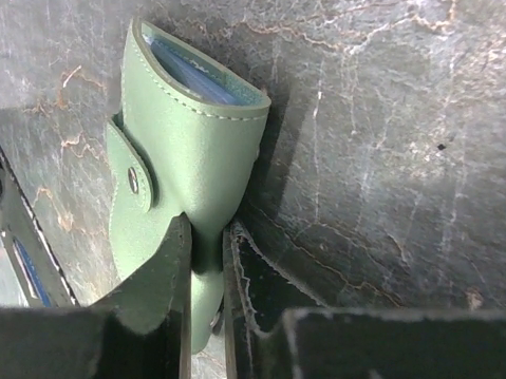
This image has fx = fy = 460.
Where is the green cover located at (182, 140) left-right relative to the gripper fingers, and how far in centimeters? Left 0.8cm.
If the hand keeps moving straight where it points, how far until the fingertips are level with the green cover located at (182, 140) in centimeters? 0.6cm.
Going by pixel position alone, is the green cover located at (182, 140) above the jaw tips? Yes.
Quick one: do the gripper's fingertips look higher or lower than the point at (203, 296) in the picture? Higher.
